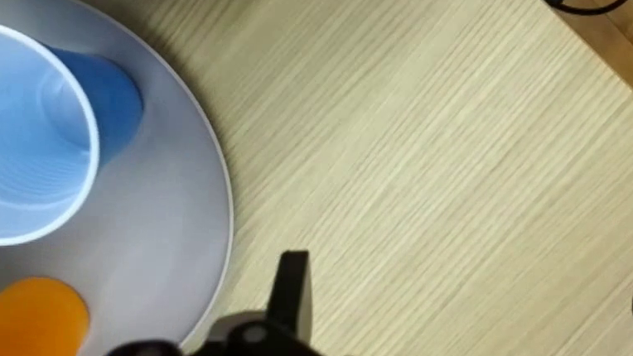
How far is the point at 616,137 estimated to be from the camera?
1.256 ft

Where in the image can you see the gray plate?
(155, 234)

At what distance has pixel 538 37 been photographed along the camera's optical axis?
14.49 inches

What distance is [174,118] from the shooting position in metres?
0.376

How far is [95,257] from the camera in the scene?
1.303 feet

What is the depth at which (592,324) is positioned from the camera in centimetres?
41.2

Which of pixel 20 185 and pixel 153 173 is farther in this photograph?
pixel 153 173

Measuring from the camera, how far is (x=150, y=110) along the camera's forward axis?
0.375m

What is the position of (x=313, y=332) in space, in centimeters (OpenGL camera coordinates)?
(-0.2, -10.5, -41.0)

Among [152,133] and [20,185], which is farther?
[152,133]

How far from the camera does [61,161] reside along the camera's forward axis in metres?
0.346

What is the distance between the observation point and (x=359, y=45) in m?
0.371

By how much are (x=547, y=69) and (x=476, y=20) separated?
2.15 inches

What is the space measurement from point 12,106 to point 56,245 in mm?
103

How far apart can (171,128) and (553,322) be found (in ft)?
0.942

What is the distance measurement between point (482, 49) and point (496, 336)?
19.6 centimetres

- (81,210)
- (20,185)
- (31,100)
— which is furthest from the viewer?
(81,210)

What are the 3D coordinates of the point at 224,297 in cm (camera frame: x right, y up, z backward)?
(-6.1, -8.0, -40.6)
